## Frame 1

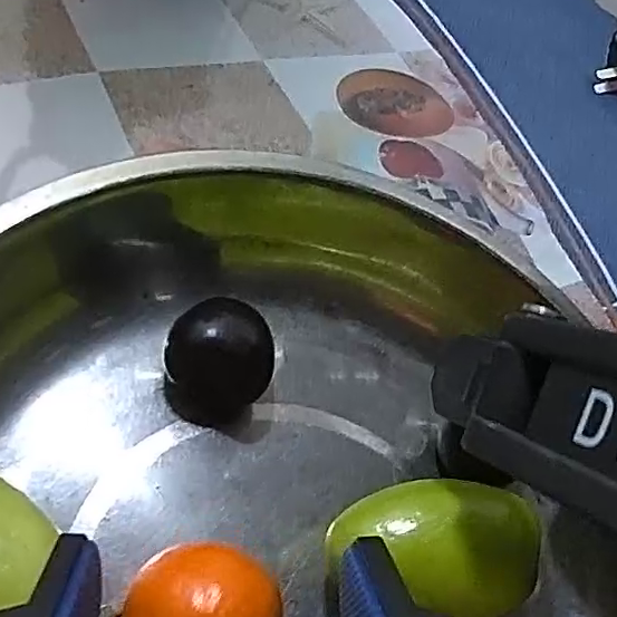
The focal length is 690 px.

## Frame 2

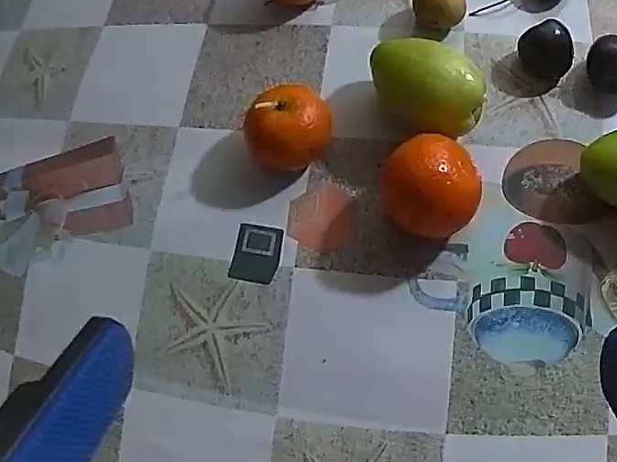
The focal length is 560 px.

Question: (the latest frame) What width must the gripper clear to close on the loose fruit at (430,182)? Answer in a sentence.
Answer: A grasp on the loose fruit at (430,182) requires a jaw opening of about 40 mm.

